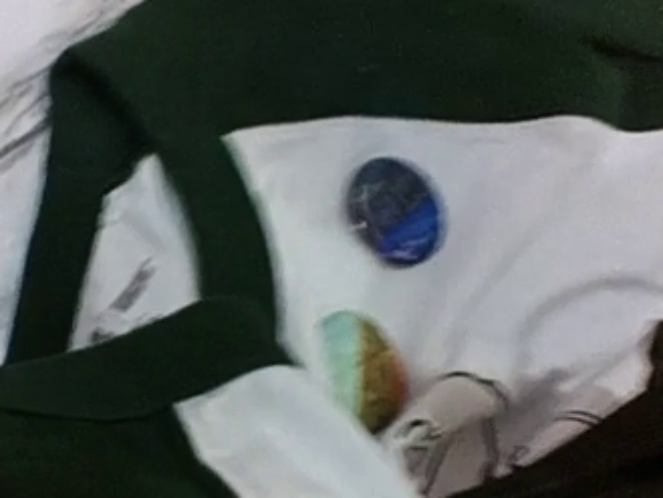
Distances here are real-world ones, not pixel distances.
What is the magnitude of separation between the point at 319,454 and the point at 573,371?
0.138 m

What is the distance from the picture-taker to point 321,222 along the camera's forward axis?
0.838 feet

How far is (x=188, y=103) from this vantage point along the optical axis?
24.6 centimetres

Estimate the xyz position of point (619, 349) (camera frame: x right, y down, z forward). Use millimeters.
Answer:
(132, 44, 294)

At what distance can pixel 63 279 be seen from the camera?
21.7cm

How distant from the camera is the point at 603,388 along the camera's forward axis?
0.284 metres

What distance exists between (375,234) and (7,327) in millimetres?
137

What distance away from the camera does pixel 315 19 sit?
27.2 cm

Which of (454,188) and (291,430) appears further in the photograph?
(454,188)

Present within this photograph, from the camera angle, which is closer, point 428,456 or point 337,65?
point 428,456

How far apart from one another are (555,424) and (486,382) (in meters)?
0.037

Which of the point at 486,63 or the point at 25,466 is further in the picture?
the point at 486,63

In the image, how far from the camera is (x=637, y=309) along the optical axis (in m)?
0.303

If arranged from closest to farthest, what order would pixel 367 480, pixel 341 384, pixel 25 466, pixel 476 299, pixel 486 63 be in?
pixel 25 466 < pixel 367 480 < pixel 341 384 < pixel 476 299 < pixel 486 63

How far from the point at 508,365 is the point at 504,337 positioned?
0.011 meters

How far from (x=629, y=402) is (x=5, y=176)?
0.687ft

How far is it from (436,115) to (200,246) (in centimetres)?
11.5

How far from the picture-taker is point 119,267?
22.6cm

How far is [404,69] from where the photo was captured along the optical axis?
0.924ft

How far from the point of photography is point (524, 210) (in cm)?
28.8

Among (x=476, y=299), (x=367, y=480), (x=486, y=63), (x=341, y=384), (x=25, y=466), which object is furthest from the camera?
(x=486, y=63)

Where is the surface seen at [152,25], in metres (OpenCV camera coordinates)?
(-0.067, -0.086, 0.246)

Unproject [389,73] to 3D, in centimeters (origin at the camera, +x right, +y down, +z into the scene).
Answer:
(2.5, -7.2, 27.9)
